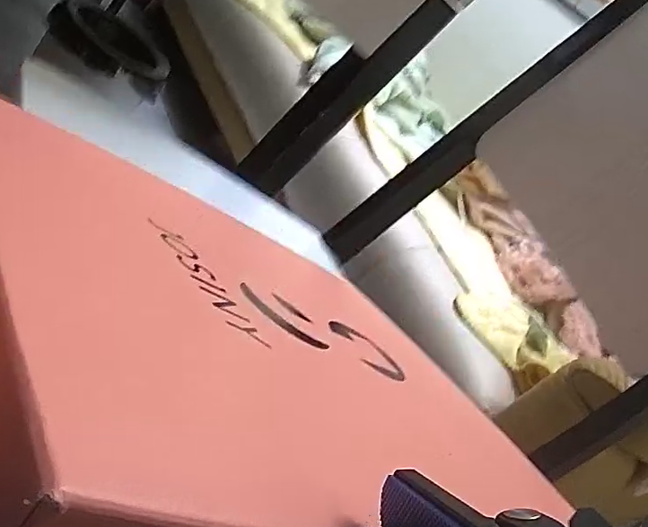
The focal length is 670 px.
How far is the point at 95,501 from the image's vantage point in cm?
8.8

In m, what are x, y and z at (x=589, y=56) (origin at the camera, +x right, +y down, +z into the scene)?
(0.282, -0.213, 0.637)

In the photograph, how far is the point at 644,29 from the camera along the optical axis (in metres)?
0.608

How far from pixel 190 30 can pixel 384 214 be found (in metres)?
1.406

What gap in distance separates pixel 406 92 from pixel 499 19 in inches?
50.25

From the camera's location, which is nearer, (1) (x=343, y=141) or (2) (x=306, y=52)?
(1) (x=343, y=141)

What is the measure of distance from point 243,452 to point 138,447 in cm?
2.8

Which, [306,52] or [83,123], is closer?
[83,123]

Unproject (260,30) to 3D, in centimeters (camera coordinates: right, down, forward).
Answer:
(-14.3, -60.2, 166.3)

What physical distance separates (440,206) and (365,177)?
0.189m

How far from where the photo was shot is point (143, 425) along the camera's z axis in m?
0.113

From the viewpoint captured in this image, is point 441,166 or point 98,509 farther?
point 441,166

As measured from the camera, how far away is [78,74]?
99.1 cm

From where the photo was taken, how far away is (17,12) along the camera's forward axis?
1551 millimetres

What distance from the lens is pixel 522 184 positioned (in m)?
0.630

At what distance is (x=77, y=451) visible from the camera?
0.095m

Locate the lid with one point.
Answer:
(163, 341)

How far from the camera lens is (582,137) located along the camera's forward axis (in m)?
0.609
